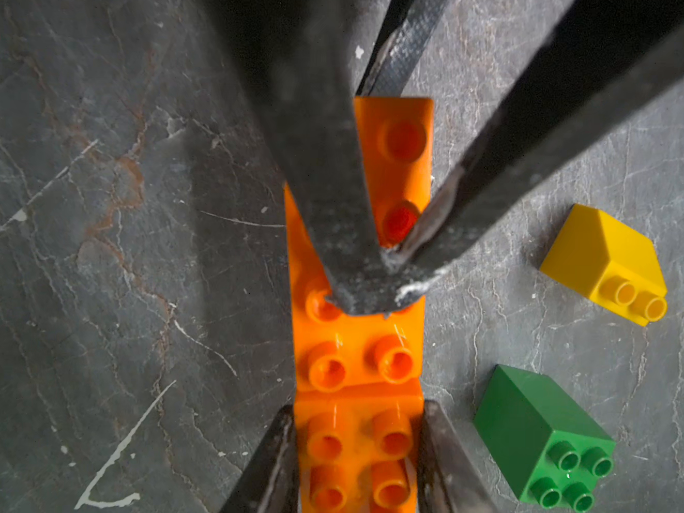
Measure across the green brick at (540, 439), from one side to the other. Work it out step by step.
True span ~ 4.3 cm
Opposite edges: (504, 477), (576, 403)
Span in the image = sqrt((576 - 504)**2 + (477 - 403)**2) = 103 px
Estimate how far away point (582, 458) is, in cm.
13.2
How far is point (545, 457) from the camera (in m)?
0.129
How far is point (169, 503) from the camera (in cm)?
15.1
